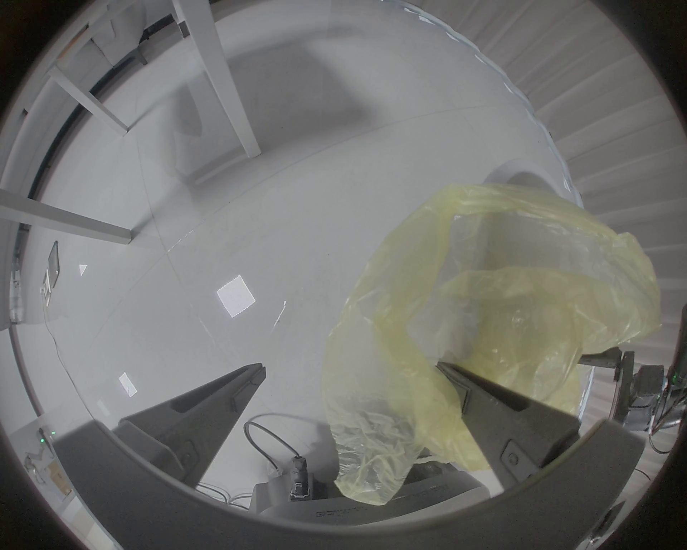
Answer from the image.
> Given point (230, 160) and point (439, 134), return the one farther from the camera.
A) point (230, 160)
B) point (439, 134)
B) point (439, 134)
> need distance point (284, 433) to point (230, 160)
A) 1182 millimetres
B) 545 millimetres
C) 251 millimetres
B) 545 millimetres
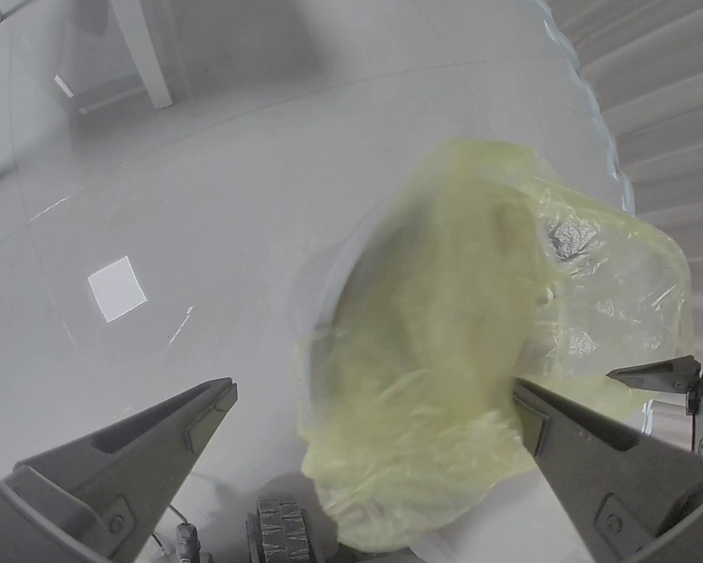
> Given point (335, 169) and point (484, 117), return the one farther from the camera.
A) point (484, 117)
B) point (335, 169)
A) point (484, 117)
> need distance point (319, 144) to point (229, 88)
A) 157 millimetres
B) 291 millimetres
A) 157 millimetres
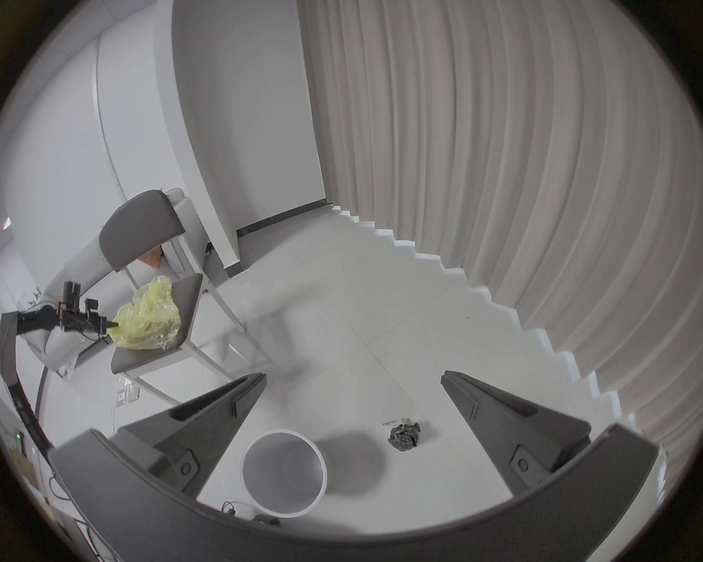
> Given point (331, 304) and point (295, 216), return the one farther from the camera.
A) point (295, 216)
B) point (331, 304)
A) point (295, 216)
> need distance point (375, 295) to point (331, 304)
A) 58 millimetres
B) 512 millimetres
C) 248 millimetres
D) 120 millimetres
C) 248 millimetres
